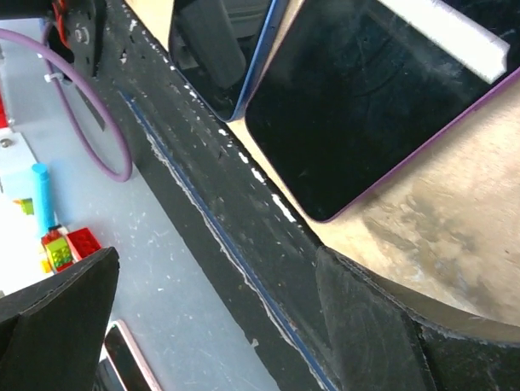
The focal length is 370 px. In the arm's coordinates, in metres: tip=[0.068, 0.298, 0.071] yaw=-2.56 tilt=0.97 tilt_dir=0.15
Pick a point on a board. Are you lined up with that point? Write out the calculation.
Board: pixel (459, 230)
Going straight down, the gripper lands at: (318, 227)
Gap right in the image ≈ 0.060 m
Gap up in the image ≈ 0.025 m
Image right, in the arm's axes = (cos(yaw), sin(yaw)) = (cos(-2.56), sin(-2.56)) = (-0.836, -0.549)
Image up, in the arm's axes = (-sin(yaw), cos(yaw)) = (0.549, -0.836)
Move = gap right * image right + gap up * image up = 0.060 * (-0.836, -0.549) + 0.025 * (0.549, -0.836) = (-0.036, -0.054) m
Goal = tip + move = (0.068, 0.298) + (-0.036, -0.054) = (0.032, 0.244) m
Length of the move = sqrt((-0.036)^2 + (-0.054)^2) = 0.065 m
Lined up (within 0.02 m)? 0.065 >= 0.02, so no
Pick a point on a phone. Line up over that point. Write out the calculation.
Phone: pixel (387, 66)
Going straight down, the gripper lands at: (318, 227)
Gap right in the image ≈ 0.027 m
Gap up in the image ≈ 0.078 m
Image right, in the arm's axes = (cos(yaw), sin(yaw)) = (cos(-2.56), sin(-2.56)) = (-0.836, -0.549)
Image up, in the arm's axes = (-sin(yaw), cos(yaw)) = (0.549, -0.836)
Move = gap right * image right + gap up * image up = 0.027 * (-0.836, -0.549) + 0.078 * (0.549, -0.836) = (0.020, -0.080) m
Goal = tip + move = (0.068, 0.298) + (0.020, -0.080) = (0.088, 0.218) m
Length of the move = sqrt(0.020^2 + (-0.080)^2) = 0.082 m
Lined up before the move (within 0.02 m)? 0.082 >= 0.02, so no
